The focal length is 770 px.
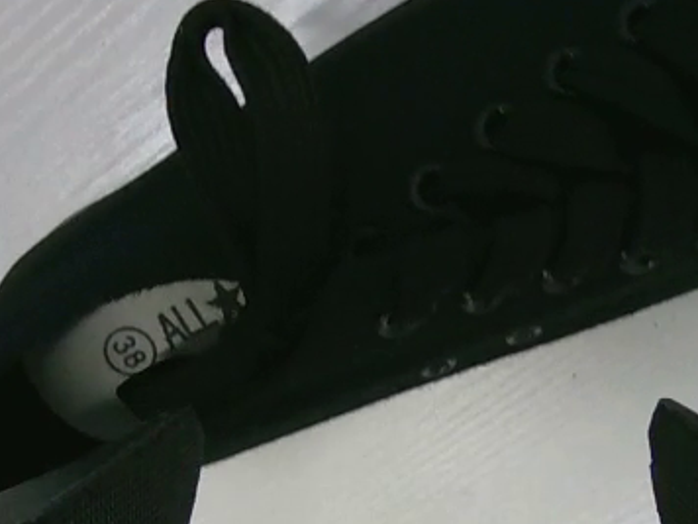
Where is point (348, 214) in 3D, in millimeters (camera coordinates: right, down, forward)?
(0, -8, 141)

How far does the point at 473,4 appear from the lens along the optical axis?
151 millimetres

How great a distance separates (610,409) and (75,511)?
15.2 cm

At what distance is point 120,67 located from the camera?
0.196 metres

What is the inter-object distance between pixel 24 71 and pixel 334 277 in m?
0.109

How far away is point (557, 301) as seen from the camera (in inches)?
5.76

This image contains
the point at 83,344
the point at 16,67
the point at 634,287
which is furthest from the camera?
the point at 16,67

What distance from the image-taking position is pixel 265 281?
13.9 centimetres

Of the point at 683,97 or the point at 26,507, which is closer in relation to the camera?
the point at 26,507

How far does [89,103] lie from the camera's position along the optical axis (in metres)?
0.199

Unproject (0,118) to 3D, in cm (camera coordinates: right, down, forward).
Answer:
(-8.6, -3.5, 20.3)

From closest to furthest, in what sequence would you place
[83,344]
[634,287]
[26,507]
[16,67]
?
1. [26,507]
2. [634,287]
3. [83,344]
4. [16,67]

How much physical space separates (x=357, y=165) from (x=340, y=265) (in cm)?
2.0

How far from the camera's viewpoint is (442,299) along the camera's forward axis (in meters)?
0.137

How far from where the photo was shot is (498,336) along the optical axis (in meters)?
0.150

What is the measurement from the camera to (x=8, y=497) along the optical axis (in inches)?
3.86

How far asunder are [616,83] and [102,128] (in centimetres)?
12.6

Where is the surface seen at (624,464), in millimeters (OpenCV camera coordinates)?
(79, 58, 210)

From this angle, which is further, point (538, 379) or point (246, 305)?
point (538, 379)

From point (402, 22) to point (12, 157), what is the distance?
10.9cm

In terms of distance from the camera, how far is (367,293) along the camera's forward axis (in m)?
0.137

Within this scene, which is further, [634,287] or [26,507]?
[634,287]
